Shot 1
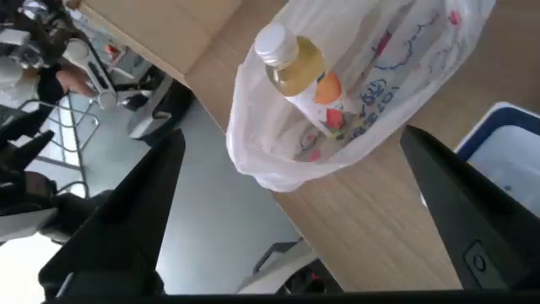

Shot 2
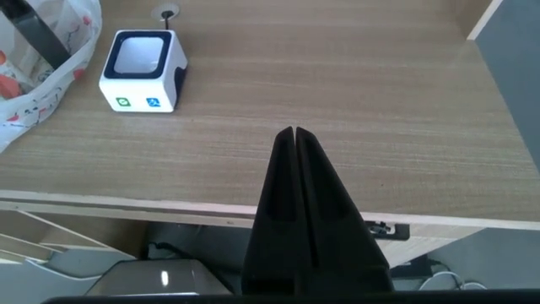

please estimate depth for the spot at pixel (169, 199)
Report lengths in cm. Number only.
35.1

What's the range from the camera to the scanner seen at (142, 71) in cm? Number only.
39.2

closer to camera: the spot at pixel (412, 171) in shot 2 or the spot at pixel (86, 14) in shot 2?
spot at pixel (412, 171) in shot 2

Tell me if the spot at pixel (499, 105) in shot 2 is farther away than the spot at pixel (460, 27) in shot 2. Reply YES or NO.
NO.

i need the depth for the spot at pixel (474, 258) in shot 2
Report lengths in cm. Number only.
103.9

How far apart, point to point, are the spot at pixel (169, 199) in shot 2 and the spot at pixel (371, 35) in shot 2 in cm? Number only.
46.4

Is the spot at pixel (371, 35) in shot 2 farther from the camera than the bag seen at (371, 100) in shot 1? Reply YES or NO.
YES.

